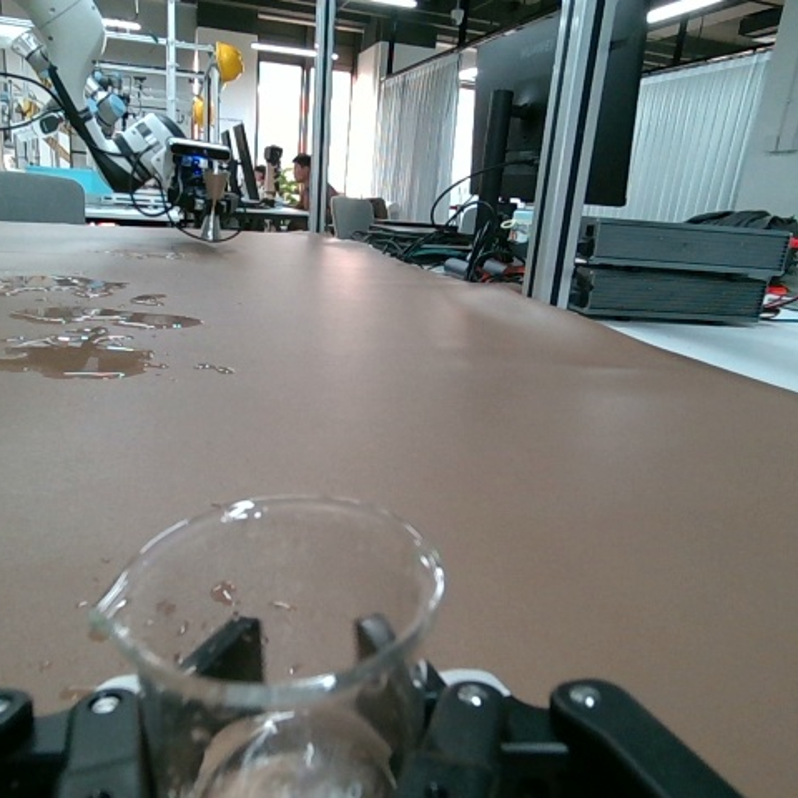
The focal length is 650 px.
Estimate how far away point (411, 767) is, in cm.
9.0
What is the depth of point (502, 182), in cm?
129.1
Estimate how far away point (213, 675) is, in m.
0.130
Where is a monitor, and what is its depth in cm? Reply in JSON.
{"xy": [514, 62], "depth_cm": 124.5}
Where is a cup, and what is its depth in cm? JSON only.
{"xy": [271, 619], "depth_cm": 16.1}
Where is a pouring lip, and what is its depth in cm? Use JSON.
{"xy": [301, 690], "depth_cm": 10.9}
